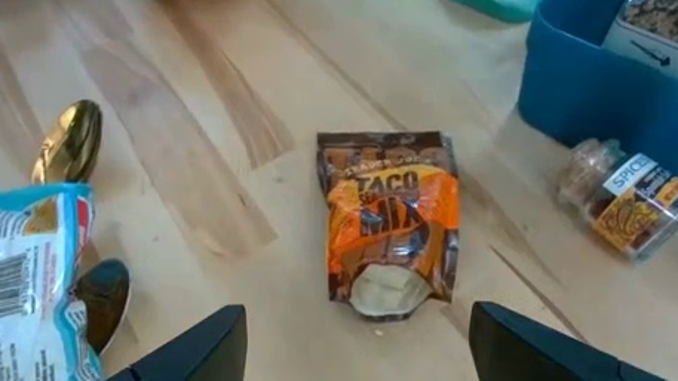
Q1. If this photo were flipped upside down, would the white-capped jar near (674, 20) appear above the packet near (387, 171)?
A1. no

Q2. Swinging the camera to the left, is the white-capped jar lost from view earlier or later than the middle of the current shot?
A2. earlier

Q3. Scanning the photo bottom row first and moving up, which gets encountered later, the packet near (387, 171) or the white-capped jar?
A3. the white-capped jar

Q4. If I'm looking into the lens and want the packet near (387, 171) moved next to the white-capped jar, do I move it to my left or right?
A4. left

